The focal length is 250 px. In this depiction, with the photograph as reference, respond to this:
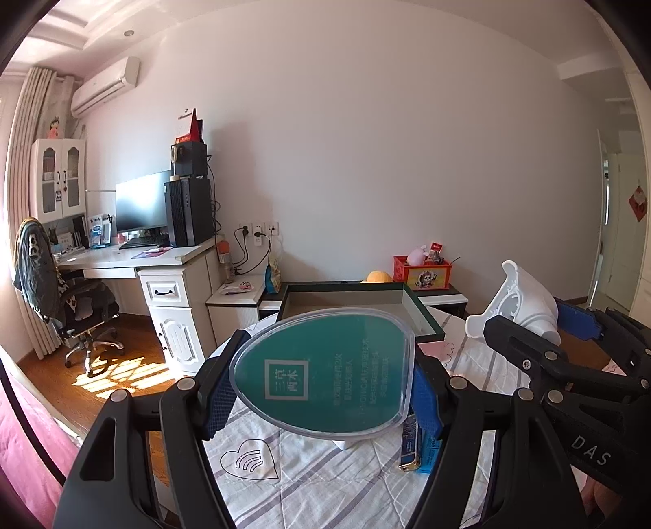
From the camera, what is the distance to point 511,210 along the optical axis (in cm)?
148.9

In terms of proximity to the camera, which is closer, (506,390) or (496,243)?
(506,390)

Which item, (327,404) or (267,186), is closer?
(327,404)

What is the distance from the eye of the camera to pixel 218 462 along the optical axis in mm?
205

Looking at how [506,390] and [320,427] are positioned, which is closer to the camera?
[320,427]

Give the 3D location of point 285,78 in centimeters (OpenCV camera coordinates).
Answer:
(-22.3, -121.7, 126.9)

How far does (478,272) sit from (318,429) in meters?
1.973

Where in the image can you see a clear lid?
[325,370]

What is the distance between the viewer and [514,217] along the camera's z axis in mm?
1503

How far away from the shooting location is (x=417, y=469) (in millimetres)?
191

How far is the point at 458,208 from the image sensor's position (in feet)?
4.928

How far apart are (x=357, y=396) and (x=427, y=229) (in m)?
1.654

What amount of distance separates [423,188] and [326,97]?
2.797 ft

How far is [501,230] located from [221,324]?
2.040m

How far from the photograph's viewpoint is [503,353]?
0.099 meters

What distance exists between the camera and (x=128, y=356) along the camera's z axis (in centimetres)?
134.1

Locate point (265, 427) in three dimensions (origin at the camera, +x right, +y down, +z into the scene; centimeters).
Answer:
(-6.8, 20.1, 26.4)

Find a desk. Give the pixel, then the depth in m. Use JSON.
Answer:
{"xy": [134, 264], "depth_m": 1.044}

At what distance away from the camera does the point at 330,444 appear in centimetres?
24.2
